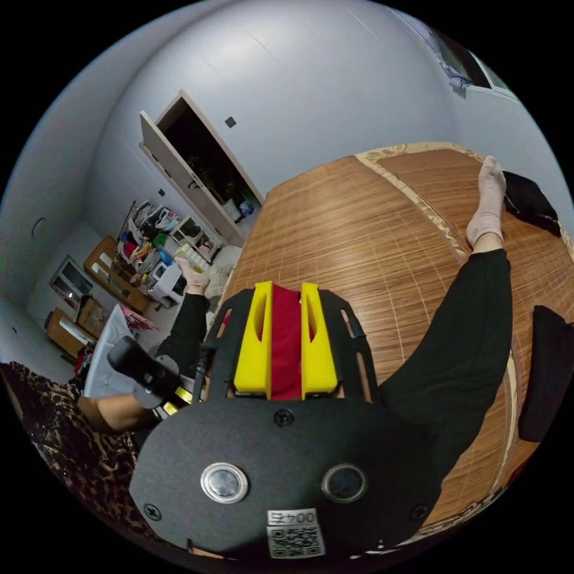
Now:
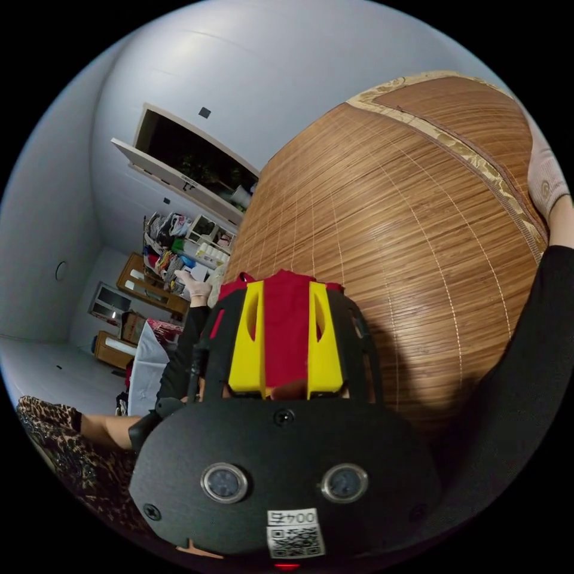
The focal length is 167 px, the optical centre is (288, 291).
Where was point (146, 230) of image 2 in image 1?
[132, 215]
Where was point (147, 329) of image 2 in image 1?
[118, 313]
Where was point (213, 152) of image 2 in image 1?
[217, 161]
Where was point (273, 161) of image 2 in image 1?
[281, 187]
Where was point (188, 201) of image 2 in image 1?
[181, 199]
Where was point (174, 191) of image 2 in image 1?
[172, 184]
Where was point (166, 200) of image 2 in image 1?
[161, 192]
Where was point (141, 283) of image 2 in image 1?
[107, 270]
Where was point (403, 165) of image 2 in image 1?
[392, 218]
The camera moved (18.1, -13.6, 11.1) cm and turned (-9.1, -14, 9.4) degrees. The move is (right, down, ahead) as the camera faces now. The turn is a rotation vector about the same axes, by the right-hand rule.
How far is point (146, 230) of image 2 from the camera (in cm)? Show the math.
Match in image 1: (132, 215)
Lens distortion: too large to triangulate
Depth by eye ≈ 218.3 cm
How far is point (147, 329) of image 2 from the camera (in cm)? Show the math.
Match in image 1: (118, 313)
Lens distortion: too large to triangulate
Depth by eye ≈ 115.5 cm
